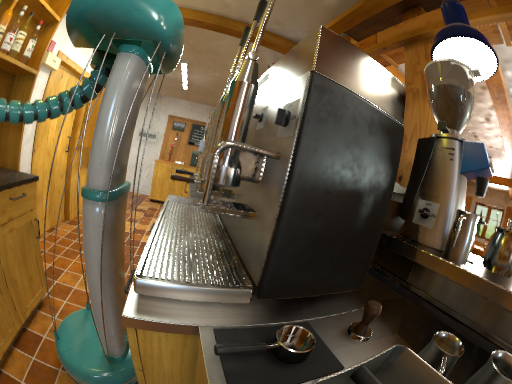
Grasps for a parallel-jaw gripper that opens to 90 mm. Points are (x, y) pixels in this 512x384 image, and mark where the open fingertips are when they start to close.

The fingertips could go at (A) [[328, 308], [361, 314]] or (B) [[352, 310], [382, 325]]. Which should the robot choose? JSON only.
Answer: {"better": "B", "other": "finger_hits_object"}

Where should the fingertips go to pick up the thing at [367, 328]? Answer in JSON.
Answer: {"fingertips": [[357, 310], [380, 321]]}

